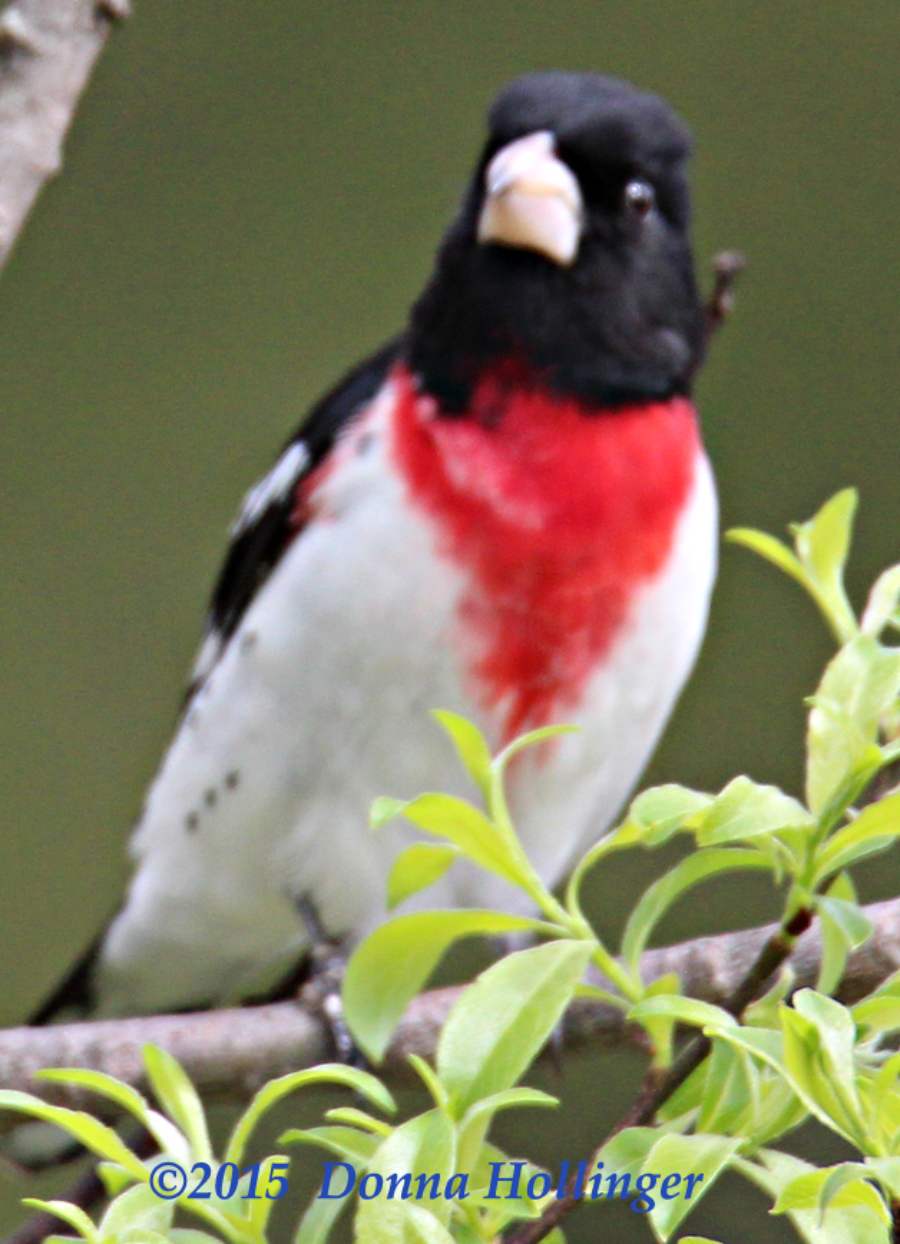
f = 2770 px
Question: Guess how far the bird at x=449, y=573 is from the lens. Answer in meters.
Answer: I'd estimate 0.327 meters.

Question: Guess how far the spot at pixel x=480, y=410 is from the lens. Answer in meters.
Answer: I'd estimate 0.330 meters.

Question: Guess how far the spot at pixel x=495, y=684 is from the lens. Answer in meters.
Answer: I'd estimate 0.330 meters.

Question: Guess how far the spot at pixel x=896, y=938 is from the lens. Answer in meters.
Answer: I'd estimate 0.275 meters.

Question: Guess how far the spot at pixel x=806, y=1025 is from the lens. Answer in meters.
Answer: I'd estimate 0.203 meters.

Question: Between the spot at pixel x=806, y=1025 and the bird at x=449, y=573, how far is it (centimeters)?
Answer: Best guess: 13.2 centimeters.

